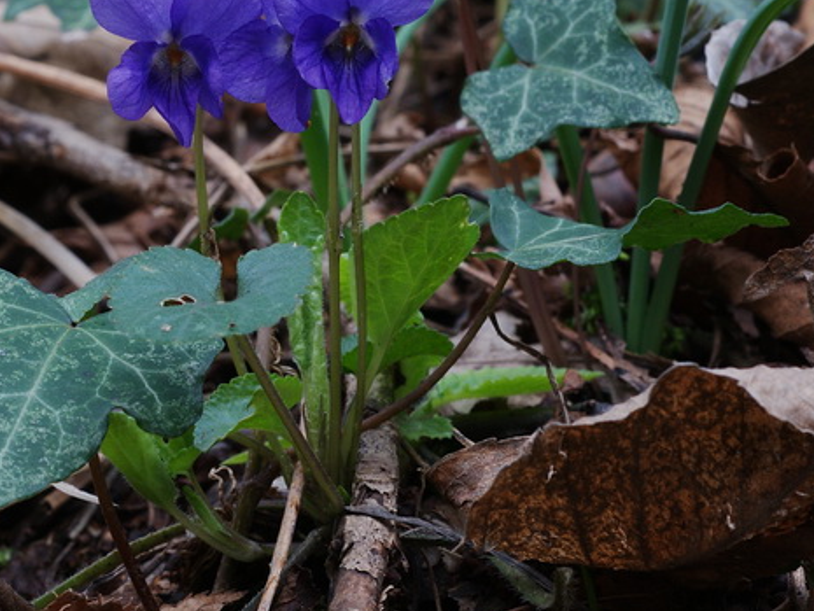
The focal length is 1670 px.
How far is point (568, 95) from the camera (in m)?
0.249
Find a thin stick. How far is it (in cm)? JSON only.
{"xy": [275, 564], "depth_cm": 22.9}
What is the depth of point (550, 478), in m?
0.212
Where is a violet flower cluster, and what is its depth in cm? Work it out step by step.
Location: (259, 35)
Edge pixels: (109, 74), (428, 7)
Apparent size = √((428 - 109)² + (74 - 7)²) = 326 px
True size ≈ 4.1 cm
Depth = focal length × true size / apparent size = 1670 × 4.1 / 326 = 21.0 cm
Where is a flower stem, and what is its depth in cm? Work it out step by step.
Location: (335, 298)
Edge pixels: (328, 98), (335, 477)
Apparent size = √((335 - 328)² + (477 - 98)²) = 379 px
True size ≈ 5.4 cm
Depth = focal length × true size / apparent size = 1670 × 5.4 / 379 = 23.8 cm
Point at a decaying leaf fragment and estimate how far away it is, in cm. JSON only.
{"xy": [730, 459], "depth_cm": 20.9}
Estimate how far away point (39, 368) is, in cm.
21.9
